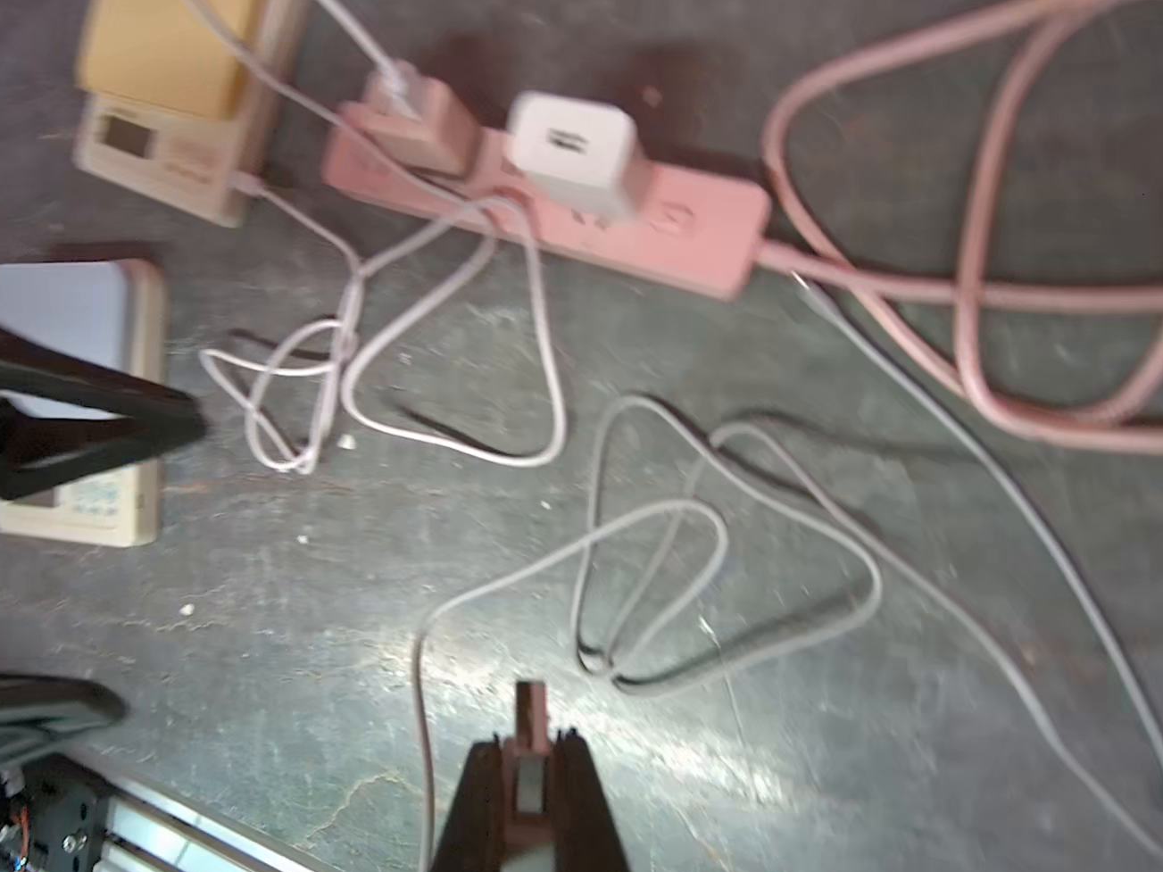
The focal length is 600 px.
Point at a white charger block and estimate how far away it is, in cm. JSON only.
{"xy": [577, 151], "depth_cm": 22.8}
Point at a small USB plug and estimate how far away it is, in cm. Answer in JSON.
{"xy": [530, 710], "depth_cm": 9.6}
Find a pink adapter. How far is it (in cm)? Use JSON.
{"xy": [420, 129], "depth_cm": 26.6}
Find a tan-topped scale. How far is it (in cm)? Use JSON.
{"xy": [174, 24], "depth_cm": 36.3}
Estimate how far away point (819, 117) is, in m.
0.280
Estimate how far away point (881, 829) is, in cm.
26.6
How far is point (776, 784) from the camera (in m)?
0.280
